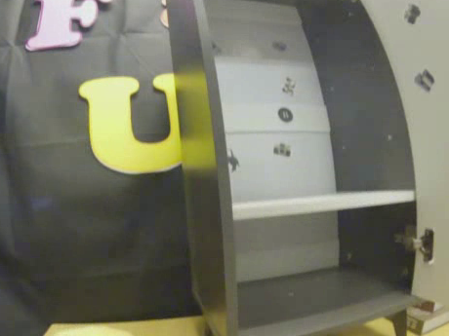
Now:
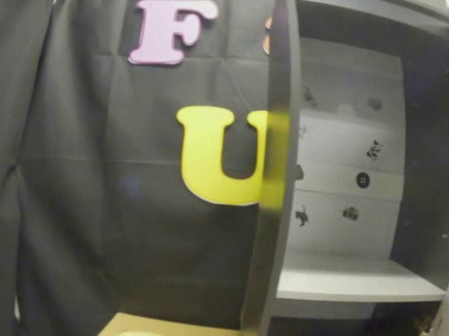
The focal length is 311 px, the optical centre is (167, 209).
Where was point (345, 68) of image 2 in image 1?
[245, 20]
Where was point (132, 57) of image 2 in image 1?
[29, 45]
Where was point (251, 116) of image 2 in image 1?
[157, 80]
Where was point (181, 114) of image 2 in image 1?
[83, 89]
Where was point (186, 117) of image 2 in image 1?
[89, 91]
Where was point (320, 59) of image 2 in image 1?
[220, 14]
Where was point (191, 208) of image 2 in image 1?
[108, 185]
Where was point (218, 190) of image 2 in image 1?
[134, 158]
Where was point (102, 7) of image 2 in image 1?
[1, 4]
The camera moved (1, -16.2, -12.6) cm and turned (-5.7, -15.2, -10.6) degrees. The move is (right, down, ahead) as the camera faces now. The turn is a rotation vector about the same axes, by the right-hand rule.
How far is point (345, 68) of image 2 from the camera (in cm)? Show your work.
Same point in image 1: (245, 20)
Lens distortion: too large to triangulate
Depth ≈ 67.8 cm
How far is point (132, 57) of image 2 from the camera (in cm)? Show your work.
Same point in image 1: (29, 45)
Lens distortion: too large to triangulate
Depth ≈ 95.9 cm
